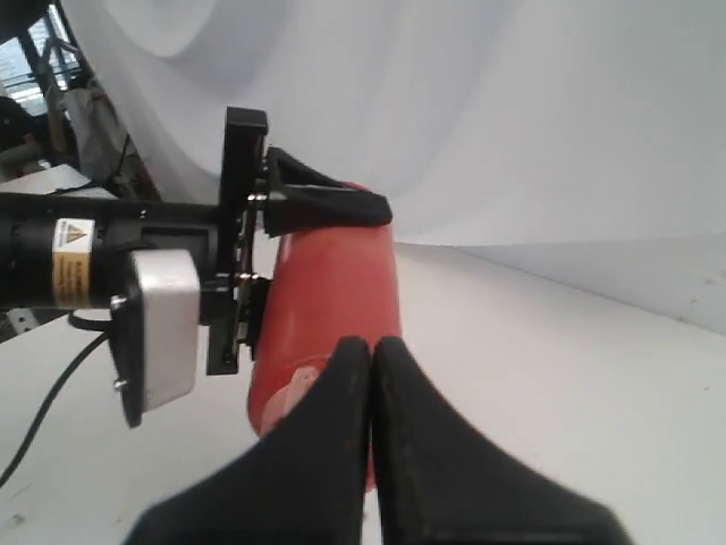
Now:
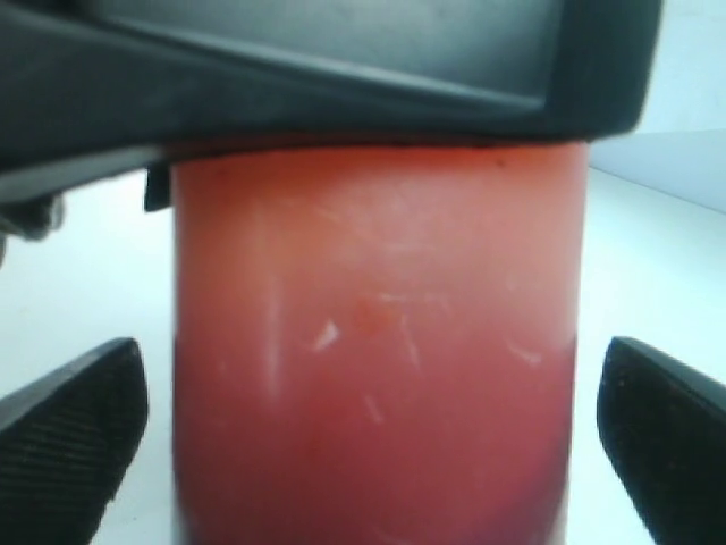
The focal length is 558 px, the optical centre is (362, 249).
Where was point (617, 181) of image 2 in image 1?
[495, 275]
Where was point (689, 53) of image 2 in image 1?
[519, 207]
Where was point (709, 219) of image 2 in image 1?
[554, 299]
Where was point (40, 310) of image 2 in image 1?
[86, 430]
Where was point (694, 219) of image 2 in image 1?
[545, 300]
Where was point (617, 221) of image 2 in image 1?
[498, 306]
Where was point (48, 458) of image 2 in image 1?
on the gripper
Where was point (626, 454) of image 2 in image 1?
on the gripper
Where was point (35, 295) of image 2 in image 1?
[77, 419]
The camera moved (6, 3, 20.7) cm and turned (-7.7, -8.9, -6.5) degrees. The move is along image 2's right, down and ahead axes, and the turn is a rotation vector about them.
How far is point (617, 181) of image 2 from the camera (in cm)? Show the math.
Match in image 1: (495, 275)
Lens distortion: small
Corrected for the turn = (495, 275) rotated by (7.7, 8.9, 6.5) degrees = (591, 220)
Parallax in y = 220 - 181 = 39 px
Pixels from centre = 220 - 249 = -29 px
Depth = (focal length * move down - pixels from centre * move ahead) / parallax = (558 * 3 - (-29) * 20.7) / 39 = (1674 - (-600.3)) / 39 = 2274.3 / 39 = 58.3 cm
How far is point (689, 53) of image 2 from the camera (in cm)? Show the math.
Match in image 1: (519, 207)
Lens distortion: small
Corrected for the turn = (519, 207) rotated by (7.7, 8.9, 6.5) degrees = (630, 150)
Parallax in y = 150 - 53 = 97 px
Pixels from centre = 150 - 249 = -99 px
Depth = (focal length * move down - pixels from centre * move ahead) / parallax = (558 * 3 - (-99) * 20.7) / 97 = (1674 - (-2049.3)) / 97 = 3723.3 / 97 = 38.4 cm
